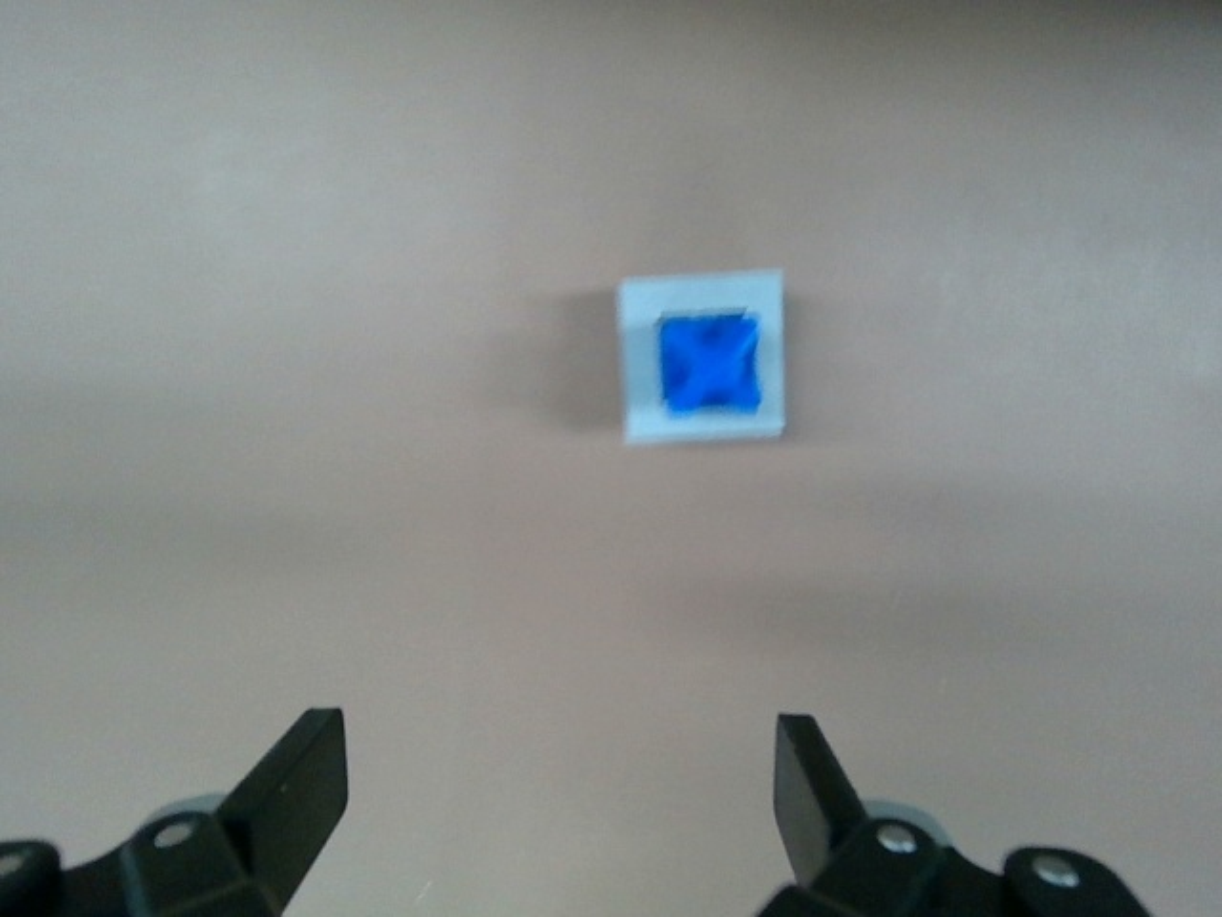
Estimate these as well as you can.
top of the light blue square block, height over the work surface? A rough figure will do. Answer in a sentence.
Its top is 0.08 m up.
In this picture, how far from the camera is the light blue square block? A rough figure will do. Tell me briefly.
Maybe 0.41 m.
